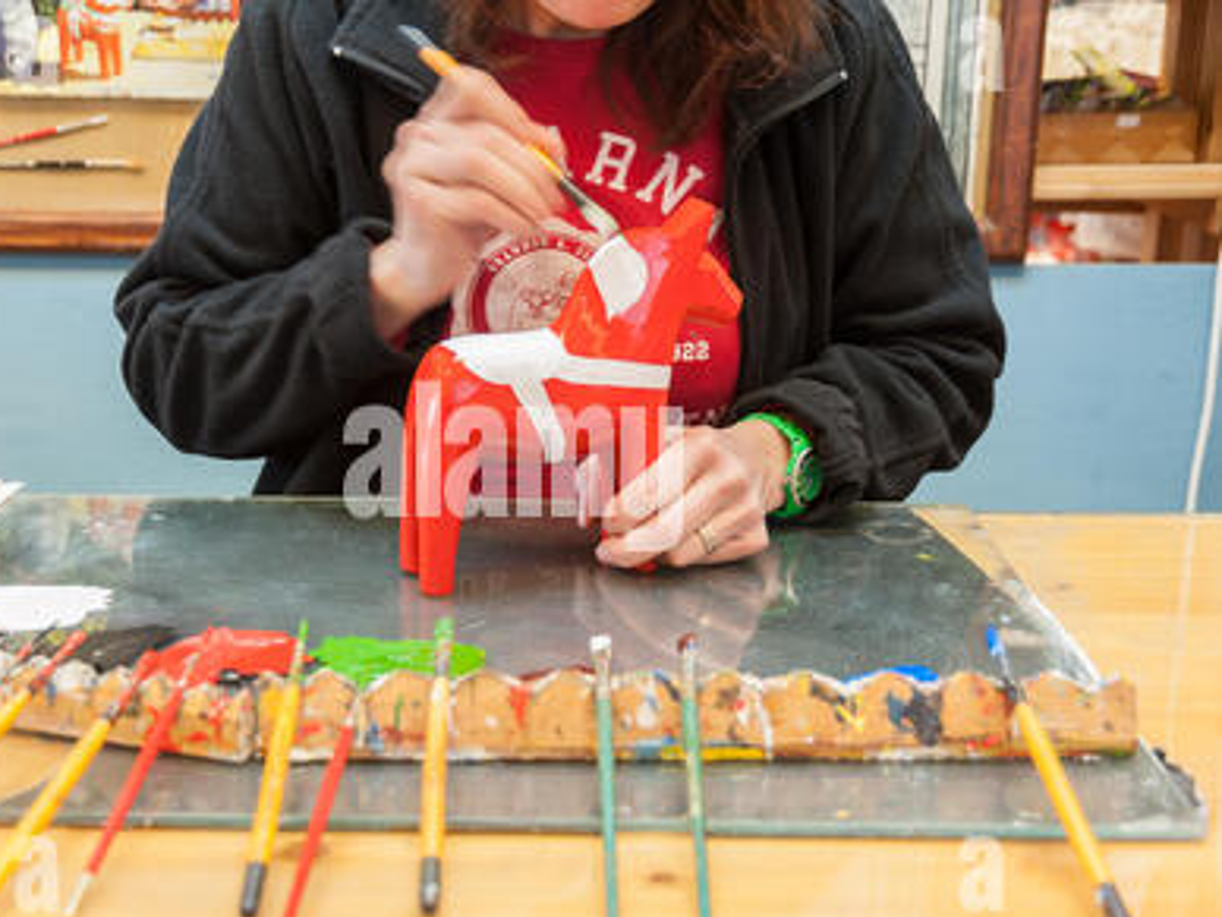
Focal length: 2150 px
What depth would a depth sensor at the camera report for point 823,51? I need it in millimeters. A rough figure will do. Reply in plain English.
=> Roughly 1170 mm.
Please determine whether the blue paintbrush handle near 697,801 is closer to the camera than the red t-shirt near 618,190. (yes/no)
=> Yes
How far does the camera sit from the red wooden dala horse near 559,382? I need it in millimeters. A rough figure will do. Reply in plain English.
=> 980 mm or so.
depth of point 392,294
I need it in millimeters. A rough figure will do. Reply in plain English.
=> About 1066 mm.
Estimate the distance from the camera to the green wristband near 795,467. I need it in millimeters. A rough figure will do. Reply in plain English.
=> Its depth is about 1122 mm.
